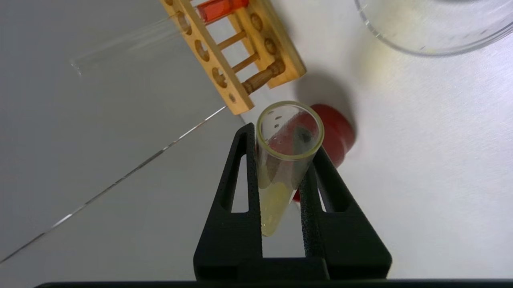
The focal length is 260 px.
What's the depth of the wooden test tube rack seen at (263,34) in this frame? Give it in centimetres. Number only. 28.1
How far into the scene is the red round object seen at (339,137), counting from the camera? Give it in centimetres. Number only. 27.4
